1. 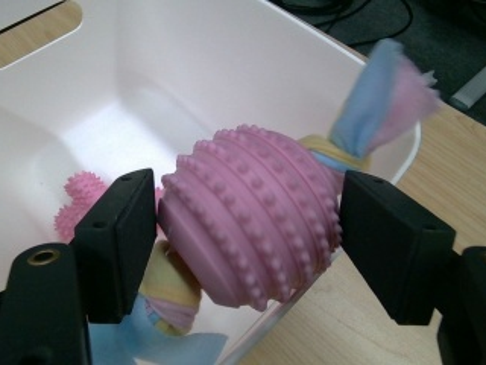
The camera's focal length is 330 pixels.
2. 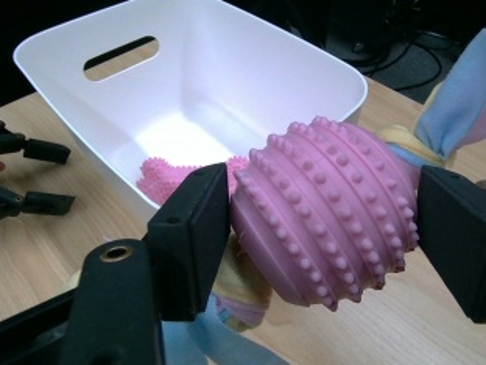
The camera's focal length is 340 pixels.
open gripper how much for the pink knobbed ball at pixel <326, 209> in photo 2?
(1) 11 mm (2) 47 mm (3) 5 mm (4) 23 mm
(2) 47 mm
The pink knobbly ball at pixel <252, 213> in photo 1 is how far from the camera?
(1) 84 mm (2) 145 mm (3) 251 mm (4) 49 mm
(1) 84 mm
